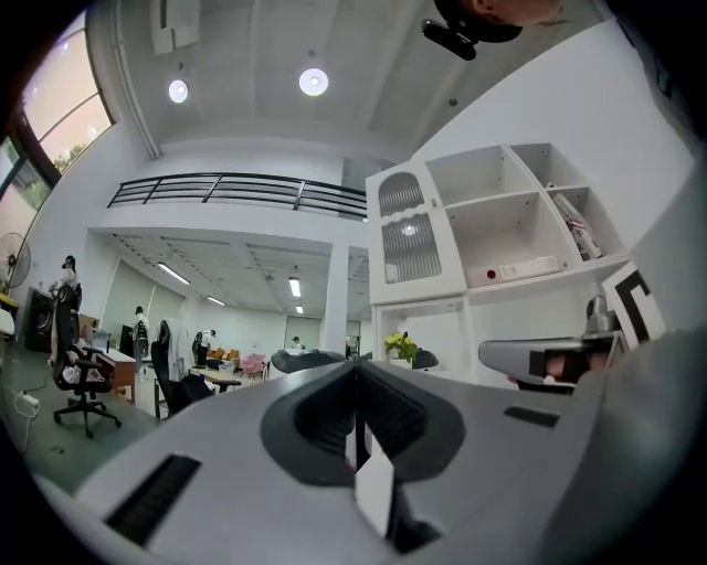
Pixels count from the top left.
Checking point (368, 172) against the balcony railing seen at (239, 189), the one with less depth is the balcony railing seen at (239, 189).
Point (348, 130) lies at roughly 3.10 metres from the camera.
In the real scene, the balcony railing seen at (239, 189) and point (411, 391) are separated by 3.22 metres, point to point.
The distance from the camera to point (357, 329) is 5.62 metres.
